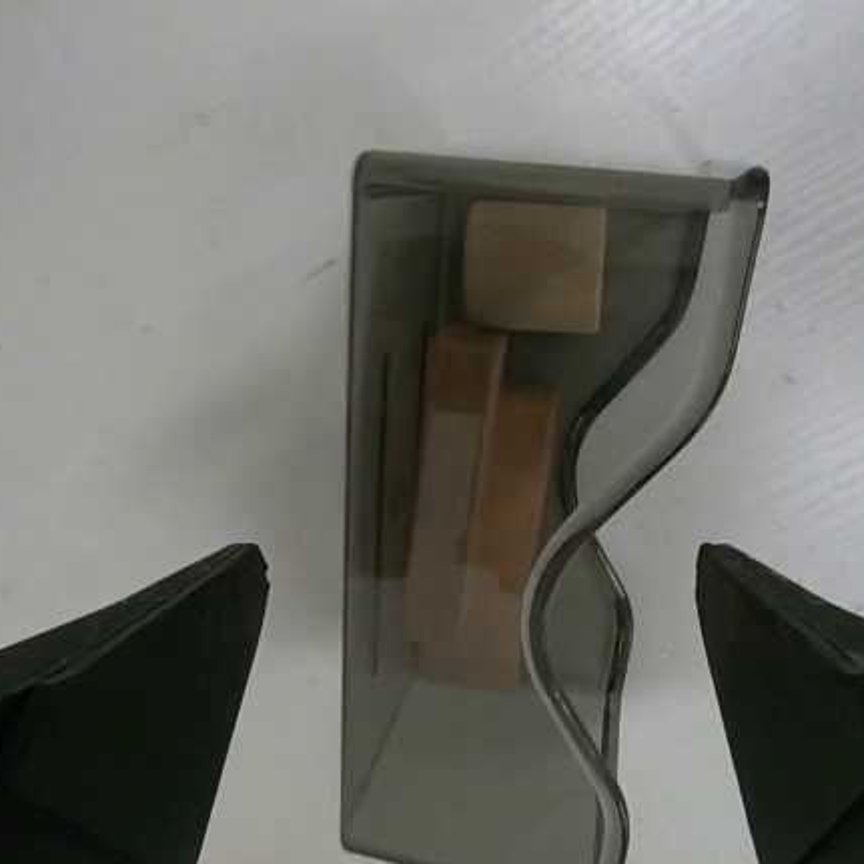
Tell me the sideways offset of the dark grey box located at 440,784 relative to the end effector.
16 mm left
